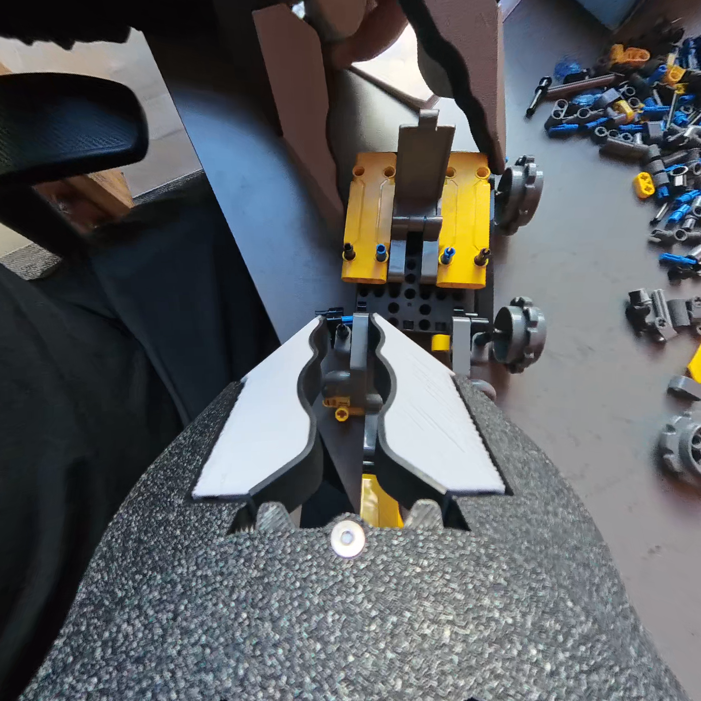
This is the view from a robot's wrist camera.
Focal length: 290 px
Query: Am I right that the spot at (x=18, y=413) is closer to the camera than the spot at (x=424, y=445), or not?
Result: No.
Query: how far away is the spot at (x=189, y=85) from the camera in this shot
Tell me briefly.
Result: I'd say 8.1 in.
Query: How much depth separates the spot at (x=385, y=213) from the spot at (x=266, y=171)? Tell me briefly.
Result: 1.7 in.
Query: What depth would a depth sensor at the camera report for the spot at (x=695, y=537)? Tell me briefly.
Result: It's about 6.2 in away.
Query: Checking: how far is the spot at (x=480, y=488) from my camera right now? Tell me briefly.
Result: The depth is 2.5 in.
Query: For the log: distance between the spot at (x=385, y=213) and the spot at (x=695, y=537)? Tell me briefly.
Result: Around 9.4 in.
